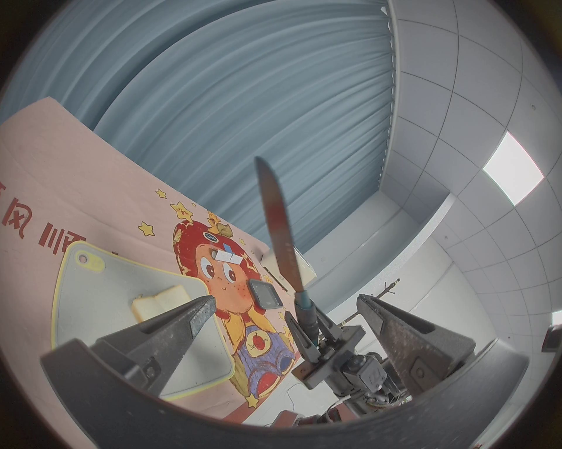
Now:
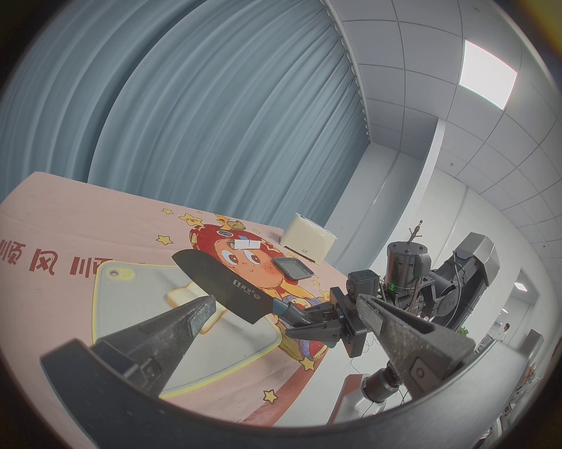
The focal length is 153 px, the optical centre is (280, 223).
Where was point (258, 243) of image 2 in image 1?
[240, 257]
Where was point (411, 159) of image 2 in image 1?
[410, 219]
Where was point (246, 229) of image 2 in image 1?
[233, 237]
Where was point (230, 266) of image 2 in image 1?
[205, 279]
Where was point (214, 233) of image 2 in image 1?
[200, 234]
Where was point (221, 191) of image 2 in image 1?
[223, 185]
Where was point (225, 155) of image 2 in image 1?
[241, 153]
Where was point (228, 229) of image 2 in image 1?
[215, 233]
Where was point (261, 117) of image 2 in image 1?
[289, 130]
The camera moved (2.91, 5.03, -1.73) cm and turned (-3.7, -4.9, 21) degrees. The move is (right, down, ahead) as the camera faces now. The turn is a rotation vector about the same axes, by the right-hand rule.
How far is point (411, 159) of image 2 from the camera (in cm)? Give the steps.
Same point in image 1: (410, 219)
Lens distortion: too large to triangulate
Depth ≈ 217.7 cm
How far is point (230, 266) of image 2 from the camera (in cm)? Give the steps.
Same point in image 1: (205, 279)
Lens distortion: too large to triangulate
Depth ≈ 34.9 cm
